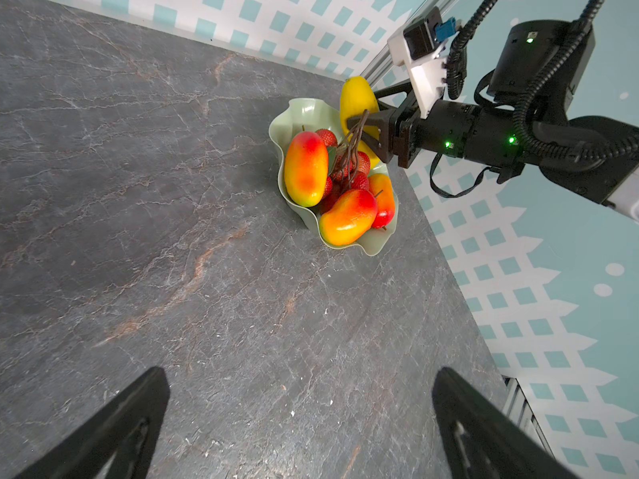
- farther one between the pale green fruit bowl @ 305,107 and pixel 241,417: pale green fruit bowl @ 305,107
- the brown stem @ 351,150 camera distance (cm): 33.3
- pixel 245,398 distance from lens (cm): 25.6
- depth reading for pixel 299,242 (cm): 36.3
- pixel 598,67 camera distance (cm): 44.4
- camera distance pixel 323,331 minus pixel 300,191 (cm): 5.7
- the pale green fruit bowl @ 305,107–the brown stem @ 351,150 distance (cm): 10.6
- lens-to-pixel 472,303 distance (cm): 64.4
